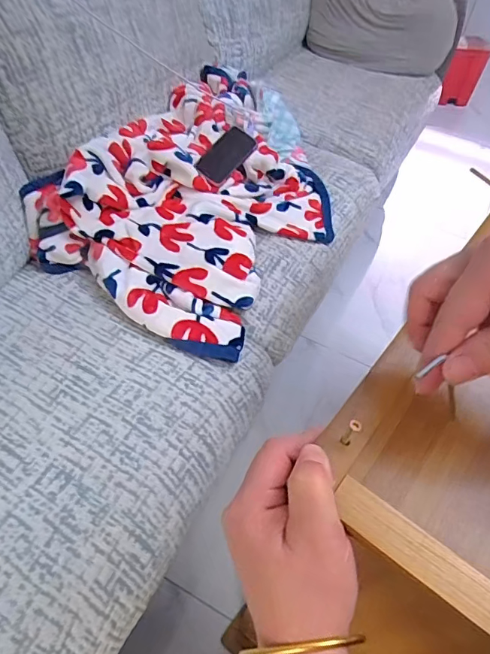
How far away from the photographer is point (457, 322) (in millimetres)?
217

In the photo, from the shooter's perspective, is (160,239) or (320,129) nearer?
(160,239)

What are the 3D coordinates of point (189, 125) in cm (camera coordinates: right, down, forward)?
(-13.9, -49.8, 116.7)

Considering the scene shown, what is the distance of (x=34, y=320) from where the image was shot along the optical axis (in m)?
0.906

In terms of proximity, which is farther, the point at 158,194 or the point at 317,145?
the point at 317,145

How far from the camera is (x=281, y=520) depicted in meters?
0.225

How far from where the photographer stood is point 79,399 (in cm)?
80.9

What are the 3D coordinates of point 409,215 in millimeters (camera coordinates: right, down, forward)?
(696, -471, 1989)

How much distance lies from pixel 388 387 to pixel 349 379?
44.93 inches

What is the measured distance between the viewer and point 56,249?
0.972 metres

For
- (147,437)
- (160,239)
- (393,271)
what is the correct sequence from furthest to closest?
(393,271) > (160,239) > (147,437)

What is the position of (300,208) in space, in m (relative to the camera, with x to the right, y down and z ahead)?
(0.135, -0.289, 1.151)

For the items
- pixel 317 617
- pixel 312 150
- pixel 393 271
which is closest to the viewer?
pixel 317 617

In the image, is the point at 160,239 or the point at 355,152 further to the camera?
the point at 355,152

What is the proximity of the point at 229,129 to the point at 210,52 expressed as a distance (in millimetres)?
467

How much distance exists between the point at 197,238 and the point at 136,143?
287mm

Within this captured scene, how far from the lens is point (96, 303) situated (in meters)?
0.943

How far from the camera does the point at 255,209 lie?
108.4cm

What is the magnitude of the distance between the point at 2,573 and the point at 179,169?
82.2cm

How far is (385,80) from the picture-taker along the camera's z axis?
5.481ft

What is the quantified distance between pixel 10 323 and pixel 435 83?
175.0 cm

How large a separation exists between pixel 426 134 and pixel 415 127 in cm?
75.0

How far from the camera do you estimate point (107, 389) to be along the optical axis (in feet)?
2.706
